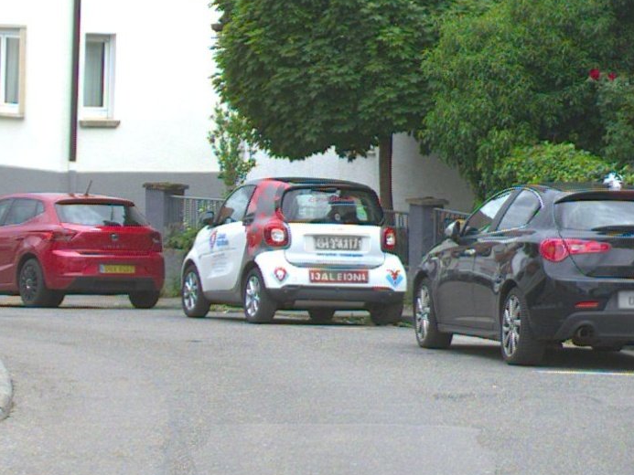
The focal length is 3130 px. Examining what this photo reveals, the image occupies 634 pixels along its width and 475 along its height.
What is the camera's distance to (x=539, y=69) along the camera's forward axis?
34707mm

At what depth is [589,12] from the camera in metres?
34.7

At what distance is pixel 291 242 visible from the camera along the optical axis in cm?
3251

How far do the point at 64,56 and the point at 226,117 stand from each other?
9.03ft

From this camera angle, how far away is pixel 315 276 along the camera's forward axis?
32445 millimetres

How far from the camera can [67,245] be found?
38.4 m

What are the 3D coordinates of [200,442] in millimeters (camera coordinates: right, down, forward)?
(-600, 1054, 16267)

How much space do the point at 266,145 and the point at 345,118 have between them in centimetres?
503

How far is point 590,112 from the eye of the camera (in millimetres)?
34803

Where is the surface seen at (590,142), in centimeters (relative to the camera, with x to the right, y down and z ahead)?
(295, -102, 3375)

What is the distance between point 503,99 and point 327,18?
392cm

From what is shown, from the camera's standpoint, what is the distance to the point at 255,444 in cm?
1607

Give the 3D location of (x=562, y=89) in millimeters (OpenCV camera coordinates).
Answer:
(2738, -1637, 34870)

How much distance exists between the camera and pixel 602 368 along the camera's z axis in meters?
23.5

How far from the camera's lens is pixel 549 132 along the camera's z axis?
34.6 m
